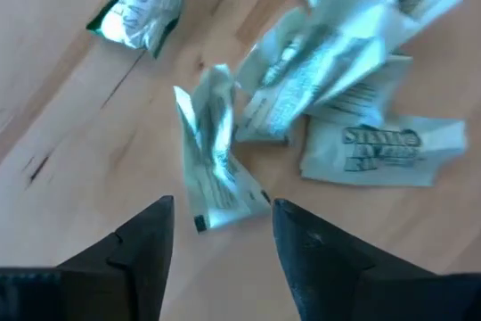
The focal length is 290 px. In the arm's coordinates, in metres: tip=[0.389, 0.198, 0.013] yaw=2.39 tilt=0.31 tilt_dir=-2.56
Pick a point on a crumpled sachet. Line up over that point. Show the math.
Crumpled sachet: pixel (213, 160)
Going straight down, the gripper lands at: (227, 211)
Error right in the picture ≈ -0.006 m
Error up in the picture ≈ 0.020 m
Picture right, in the arm's axes = (cos(yaw), sin(yaw)) = (cos(2.39), sin(2.39)) = (-0.731, 0.683)
Picture up, in the arm's axes = (-sin(yaw), cos(yaw)) = (-0.683, -0.731)
Move = error right * picture right + error up * picture up = -0.006 * (-0.731, 0.683) + 0.020 * (-0.683, -0.731) = (-0.009, -0.019) m
New position = tip + move = (0.389, 0.198) + (-0.009, -0.019) = (0.380, 0.179) m
Length of the move = sqrt((-0.009)^2 + (-0.019)^2) = 0.021 m
Lined up before the move (within 0.02 m)? 0.021 >= 0.02, so no
